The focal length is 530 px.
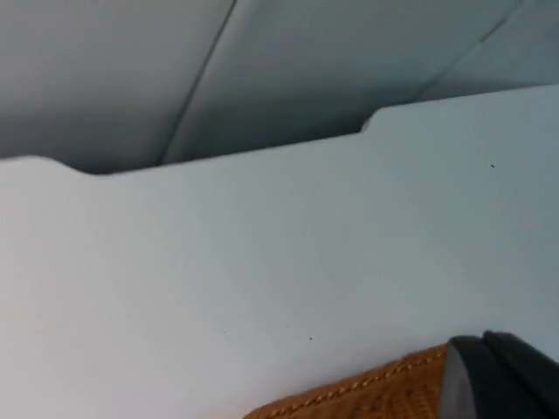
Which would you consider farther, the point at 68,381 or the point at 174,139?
the point at 174,139

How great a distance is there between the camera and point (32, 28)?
14.56 inches

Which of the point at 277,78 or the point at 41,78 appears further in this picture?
the point at 277,78

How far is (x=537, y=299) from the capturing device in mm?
671

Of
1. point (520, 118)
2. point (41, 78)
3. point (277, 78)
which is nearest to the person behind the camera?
point (41, 78)

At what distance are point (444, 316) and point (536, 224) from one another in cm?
23.2

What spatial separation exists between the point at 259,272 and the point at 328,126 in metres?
0.280

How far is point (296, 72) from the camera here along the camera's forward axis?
1.859ft

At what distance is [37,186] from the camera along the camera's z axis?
0.480m

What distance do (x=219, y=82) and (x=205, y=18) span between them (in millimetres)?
92

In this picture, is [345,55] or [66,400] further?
[345,55]

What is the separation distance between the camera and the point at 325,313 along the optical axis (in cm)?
54.4

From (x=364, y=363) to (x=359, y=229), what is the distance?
151mm

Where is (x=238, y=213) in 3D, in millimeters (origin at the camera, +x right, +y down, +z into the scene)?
(-45, -6, 552)

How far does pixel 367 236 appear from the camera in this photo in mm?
607

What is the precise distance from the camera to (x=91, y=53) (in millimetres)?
416

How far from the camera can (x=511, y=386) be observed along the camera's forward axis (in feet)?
0.313

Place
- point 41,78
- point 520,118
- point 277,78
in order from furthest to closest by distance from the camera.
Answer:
point 520,118 > point 277,78 > point 41,78

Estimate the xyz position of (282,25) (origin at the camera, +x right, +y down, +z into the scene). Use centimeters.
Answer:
(0.0, -17.3, 48.2)

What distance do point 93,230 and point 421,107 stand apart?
47.4 cm

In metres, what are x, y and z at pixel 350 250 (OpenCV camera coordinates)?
(0.075, 0.034, 0.590)

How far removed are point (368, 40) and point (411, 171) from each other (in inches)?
7.24

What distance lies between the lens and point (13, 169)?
476 millimetres
